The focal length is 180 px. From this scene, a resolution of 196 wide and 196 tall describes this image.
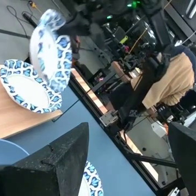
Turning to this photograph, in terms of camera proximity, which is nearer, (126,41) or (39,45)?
(39,45)

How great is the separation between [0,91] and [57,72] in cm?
14.4

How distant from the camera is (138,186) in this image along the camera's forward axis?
71.3 cm

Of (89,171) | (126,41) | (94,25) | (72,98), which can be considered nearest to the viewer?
(94,25)

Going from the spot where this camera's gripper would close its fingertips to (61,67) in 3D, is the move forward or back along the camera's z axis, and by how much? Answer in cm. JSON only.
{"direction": "forward", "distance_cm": 38.4}

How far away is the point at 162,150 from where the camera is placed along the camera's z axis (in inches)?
129.43

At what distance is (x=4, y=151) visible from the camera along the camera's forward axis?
0.348 metres

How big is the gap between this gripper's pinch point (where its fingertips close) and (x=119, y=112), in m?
0.691

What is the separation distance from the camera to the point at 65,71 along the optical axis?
0.499m

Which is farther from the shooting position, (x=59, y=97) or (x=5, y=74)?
(x=59, y=97)

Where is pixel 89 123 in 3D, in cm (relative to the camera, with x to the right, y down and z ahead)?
(-3.4, 10.7, 75.4)

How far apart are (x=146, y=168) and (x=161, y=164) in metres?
0.109

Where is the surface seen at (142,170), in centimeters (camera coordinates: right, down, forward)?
(20.8, 33.3, 79.3)

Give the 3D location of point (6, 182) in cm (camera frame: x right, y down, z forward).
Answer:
(-1.8, 1.7, 3.7)

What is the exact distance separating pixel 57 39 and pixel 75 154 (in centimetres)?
43.7

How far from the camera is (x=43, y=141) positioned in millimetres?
510

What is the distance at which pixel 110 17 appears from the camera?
0.426 meters

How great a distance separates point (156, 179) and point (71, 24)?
776 millimetres

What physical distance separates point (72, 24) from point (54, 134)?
1.063 feet

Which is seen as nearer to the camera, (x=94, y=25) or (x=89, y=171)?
(x=94, y=25)

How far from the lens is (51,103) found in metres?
0.492

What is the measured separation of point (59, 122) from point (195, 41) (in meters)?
4.423

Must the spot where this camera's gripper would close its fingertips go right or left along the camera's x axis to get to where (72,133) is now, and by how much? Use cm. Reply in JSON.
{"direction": "left", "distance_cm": 3.2}

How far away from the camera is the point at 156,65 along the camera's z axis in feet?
1.992

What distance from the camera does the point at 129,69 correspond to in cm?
197.4

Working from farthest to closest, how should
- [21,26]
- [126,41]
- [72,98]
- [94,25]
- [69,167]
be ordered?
[126,41]
[21,26]
[72,98]
[94,25]
[69,167]

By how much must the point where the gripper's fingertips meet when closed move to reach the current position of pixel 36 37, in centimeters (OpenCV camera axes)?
(-15.8, -15.7, 30.6)
